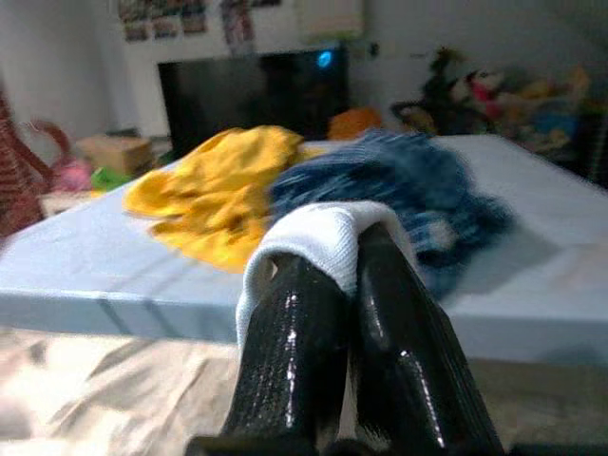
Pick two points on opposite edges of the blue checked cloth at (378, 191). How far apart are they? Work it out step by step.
True span ~ 18.6 cm
Edge pixels: (310, 159), (488, 243)
Apparent span = sqrt((488 - 310)**2 + (243 - 159)**2) = 197 px
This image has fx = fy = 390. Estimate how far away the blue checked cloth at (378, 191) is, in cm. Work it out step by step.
Distance = focal length * true span / apparent span = 390 * 18.6 / 197 = 36.8 cm
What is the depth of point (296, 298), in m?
0.063
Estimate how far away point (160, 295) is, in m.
0.336
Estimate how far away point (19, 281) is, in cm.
37.3
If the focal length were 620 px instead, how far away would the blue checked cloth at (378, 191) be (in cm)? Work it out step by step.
Distance = focal length * true span / apparent span = 620 * 18.6 / 197 = 58.5 cm
